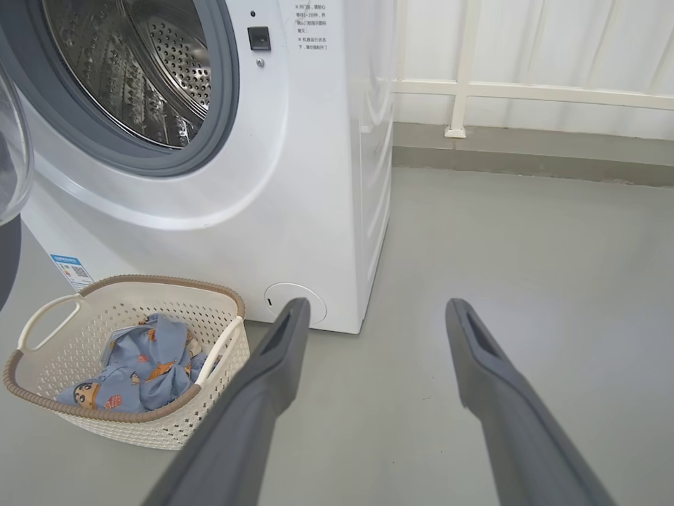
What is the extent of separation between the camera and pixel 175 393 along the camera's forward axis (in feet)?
1.503

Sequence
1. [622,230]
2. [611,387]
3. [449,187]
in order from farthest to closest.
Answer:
1. [449,187]
2. [622,230]
3. [611,387]

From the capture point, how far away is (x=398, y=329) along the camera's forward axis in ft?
1.971

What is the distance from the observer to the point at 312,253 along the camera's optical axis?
487 millimetres

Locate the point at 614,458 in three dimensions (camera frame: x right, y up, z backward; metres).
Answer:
(0.350, -0.260, -0.406)

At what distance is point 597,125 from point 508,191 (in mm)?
453

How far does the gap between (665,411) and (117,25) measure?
0.980 m

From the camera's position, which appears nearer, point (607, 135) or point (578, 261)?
point (578, 261)

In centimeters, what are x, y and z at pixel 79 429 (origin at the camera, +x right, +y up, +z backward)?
(-36.3, -25.0, -51.0)

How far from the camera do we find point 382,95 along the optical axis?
543mm

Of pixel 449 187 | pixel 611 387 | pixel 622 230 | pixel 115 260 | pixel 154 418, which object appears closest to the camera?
pixel 154 418

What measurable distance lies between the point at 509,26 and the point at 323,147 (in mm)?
904

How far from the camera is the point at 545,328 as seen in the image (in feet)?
1.884

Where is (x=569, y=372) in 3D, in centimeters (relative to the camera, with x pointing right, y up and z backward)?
(35.3, -18.4, -50.6)

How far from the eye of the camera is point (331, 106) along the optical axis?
35.9 centimetres

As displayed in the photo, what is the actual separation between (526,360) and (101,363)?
662 millimetres

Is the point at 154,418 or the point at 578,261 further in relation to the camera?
the point at 578,261

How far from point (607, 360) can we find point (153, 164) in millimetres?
726

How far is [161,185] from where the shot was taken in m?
0.502

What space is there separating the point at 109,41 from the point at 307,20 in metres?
0.390

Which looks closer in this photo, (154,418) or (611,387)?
(154,418)

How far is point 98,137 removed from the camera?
0.483 meters

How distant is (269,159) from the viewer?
425 millimetres
